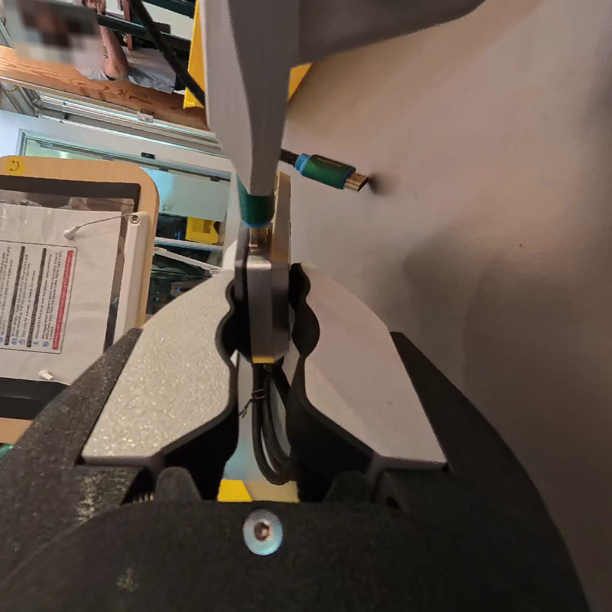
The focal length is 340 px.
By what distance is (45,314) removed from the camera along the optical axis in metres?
0.36

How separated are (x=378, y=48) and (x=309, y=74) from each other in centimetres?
12.2

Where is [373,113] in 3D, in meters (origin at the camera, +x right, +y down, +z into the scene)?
(0.037, -0.113, 0.199)

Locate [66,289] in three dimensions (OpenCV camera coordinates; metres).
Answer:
(-0.282, -0.021, 0.366)

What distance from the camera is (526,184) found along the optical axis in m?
0.12

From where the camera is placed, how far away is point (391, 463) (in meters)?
0.07

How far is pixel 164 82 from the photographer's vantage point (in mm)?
2221

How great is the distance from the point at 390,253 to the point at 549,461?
102mm

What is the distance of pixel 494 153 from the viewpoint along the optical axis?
0.13 meters

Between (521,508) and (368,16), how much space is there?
0.298ft

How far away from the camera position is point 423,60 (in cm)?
16.4

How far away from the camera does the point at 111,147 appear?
3.56 meters

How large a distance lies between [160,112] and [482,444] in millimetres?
3247

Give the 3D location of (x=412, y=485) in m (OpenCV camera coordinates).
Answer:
(0.018, 0.031, 0.063)

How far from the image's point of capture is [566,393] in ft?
0.33

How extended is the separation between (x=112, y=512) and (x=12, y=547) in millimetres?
15

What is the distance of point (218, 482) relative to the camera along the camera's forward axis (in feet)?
0.91

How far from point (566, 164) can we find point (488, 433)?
0.08m
